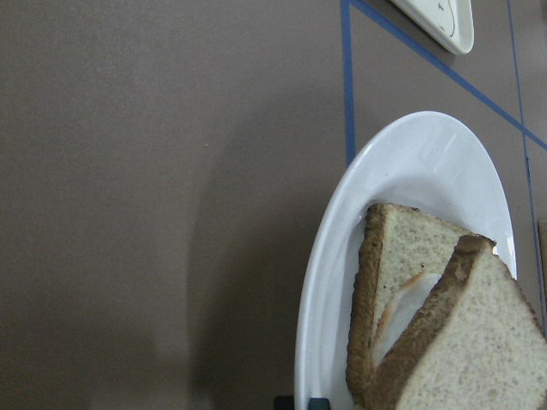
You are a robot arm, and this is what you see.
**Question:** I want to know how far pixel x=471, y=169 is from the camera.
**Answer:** I'd estimate 0.241 m.

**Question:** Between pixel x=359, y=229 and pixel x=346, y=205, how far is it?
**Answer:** Close to 0.024 m.

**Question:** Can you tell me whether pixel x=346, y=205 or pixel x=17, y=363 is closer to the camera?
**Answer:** The closer one is pixel x=17, y=363.

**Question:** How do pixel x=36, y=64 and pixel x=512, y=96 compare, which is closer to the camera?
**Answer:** Looks like pixel x=36, y=64.

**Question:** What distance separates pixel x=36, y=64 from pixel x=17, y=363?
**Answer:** 0.092 m

